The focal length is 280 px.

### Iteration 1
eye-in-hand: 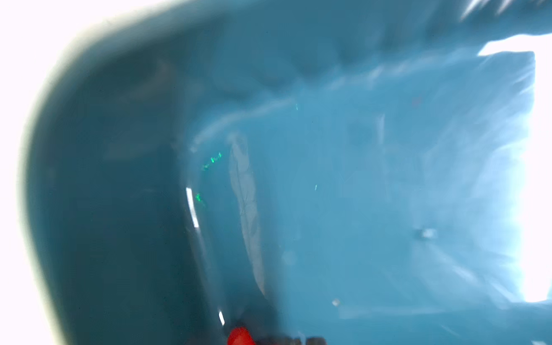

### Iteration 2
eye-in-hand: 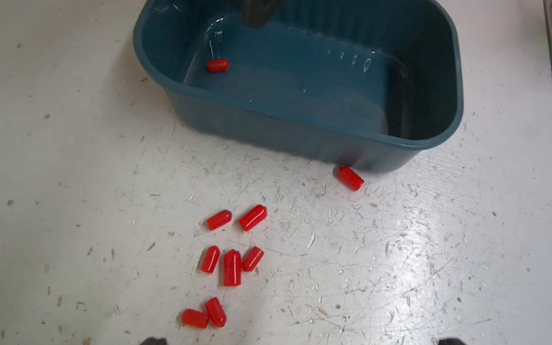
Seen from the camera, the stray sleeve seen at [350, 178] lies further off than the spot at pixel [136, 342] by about five centimetres.
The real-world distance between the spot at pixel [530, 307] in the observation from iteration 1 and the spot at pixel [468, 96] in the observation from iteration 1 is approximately nine centimetres.
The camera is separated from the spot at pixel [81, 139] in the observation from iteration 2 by twenty-four centimetres.
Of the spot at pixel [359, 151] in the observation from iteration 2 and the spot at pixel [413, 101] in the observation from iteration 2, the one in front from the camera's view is the spot at pixel [359, 151] in the observation from iteration 2.
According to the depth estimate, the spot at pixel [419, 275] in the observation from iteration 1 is twelve centimetres from the camera.
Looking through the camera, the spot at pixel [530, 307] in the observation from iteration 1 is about eleven centimetres away.
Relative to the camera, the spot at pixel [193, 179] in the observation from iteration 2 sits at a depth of twenty-four centimetres.
